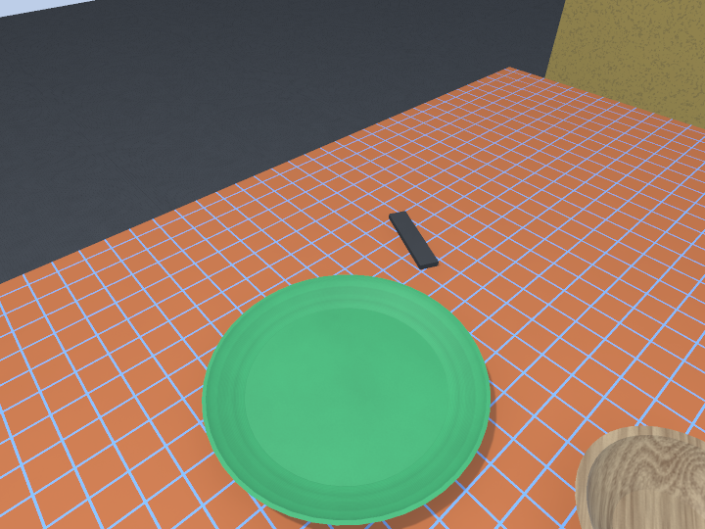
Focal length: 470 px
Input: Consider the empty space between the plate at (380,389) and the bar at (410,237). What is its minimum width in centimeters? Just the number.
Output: 3.5
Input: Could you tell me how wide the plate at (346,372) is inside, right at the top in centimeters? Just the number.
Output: 15.6
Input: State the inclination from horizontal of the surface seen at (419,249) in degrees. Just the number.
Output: 0
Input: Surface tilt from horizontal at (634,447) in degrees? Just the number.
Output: 54
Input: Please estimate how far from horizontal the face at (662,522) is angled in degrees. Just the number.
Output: 0
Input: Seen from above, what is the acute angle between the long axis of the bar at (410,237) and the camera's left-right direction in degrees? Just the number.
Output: 73
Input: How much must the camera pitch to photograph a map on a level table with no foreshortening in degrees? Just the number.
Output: 47
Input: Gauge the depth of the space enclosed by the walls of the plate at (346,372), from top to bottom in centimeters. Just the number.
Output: 1.1
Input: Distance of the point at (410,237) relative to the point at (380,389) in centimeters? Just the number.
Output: 14.0
